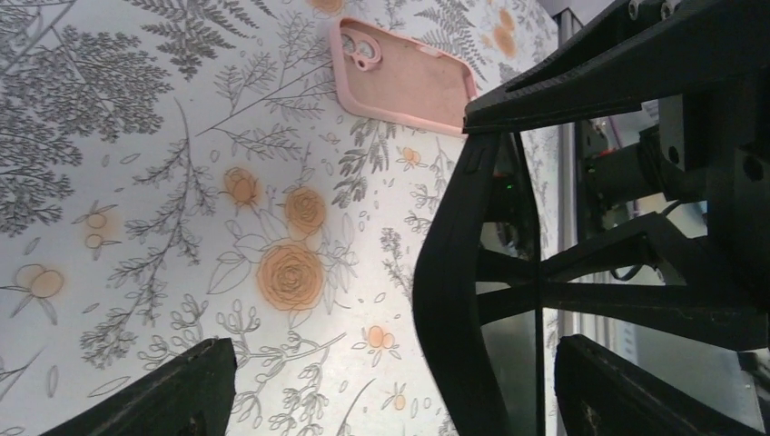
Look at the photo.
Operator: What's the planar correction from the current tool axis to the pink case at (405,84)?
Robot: right 1.0 centimetres, up 3.5 centimetres
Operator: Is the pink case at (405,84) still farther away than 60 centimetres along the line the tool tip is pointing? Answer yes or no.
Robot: no
